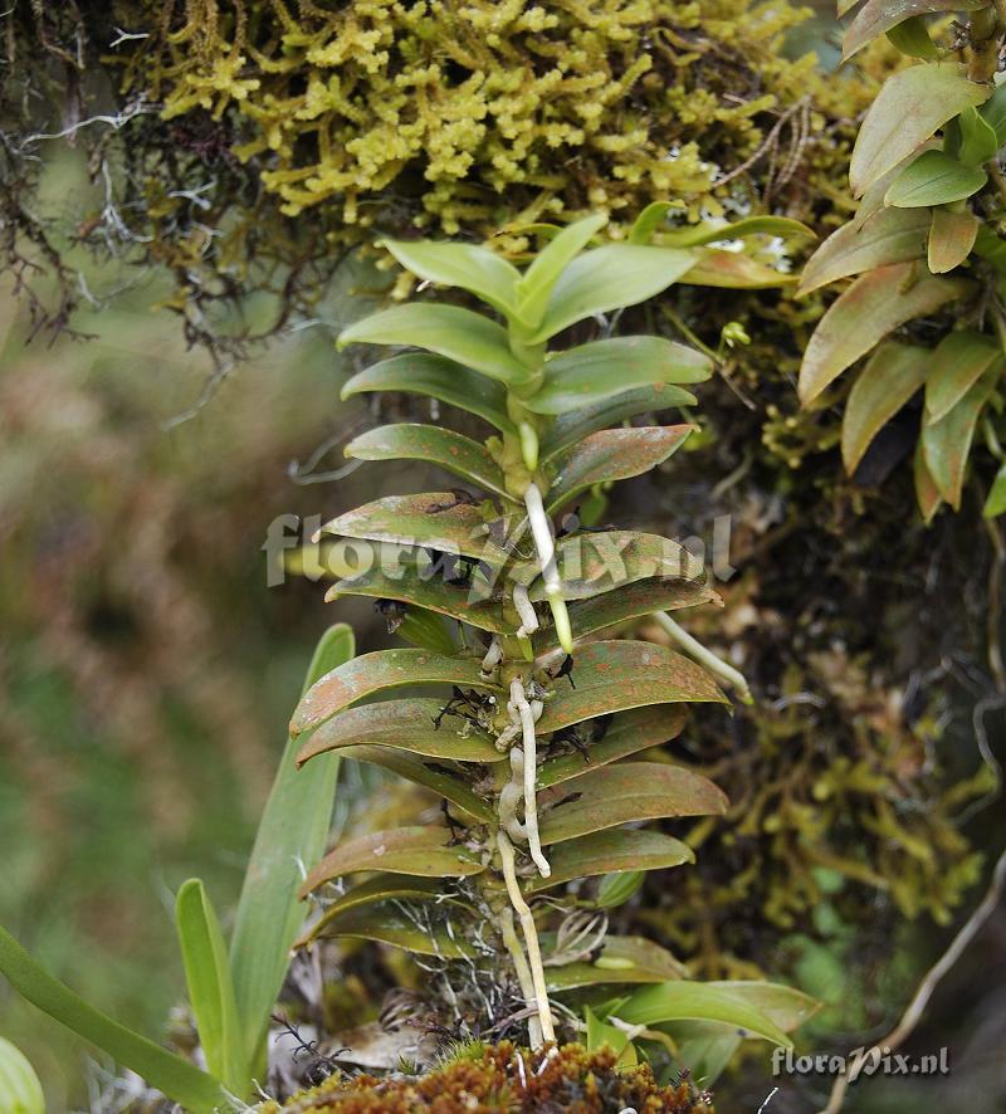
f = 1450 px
What does the green leaf seen at (x=279, y=868) measure lengthwise (meters)? A rough figure will do. Use a full sentence. Answer: Physically, the green leaf seen at (x=279, y=868) is about 0.11 metres in length.
Calculate the distance from the white aerial root seen at (x=528, y=939) to the reddish-tinged leaf seen at (x=381, y=680). Use meters. A rough figure will do. Use a full sentence. Answer: As the crow flies, the white aerial root seen at (x=528, y=939) to the reddish-tinged leaf seen at (x=381, y=680) is 0.06 metres.
Longest side of the white aerial root seen at (x=528, y=939) — how long (meters)? A rough figure will do. Use a full sentence. Answer: Lengthwise, the white aerial root seen at (x=528, y=939) comes in at around 0.04 metres.
